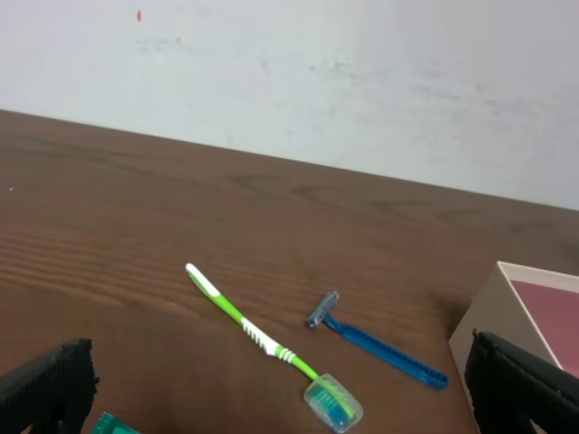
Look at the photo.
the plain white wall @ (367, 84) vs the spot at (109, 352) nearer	The spot at (109, 352)
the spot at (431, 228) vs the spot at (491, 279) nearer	The spot at (491, 279)
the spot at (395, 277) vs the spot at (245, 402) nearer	The spot at (245, 402)
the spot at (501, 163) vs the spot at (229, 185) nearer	The spot at (229, 185)
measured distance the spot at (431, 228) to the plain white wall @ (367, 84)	22.0 centimeters
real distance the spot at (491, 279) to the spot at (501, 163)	38.6 centimeters
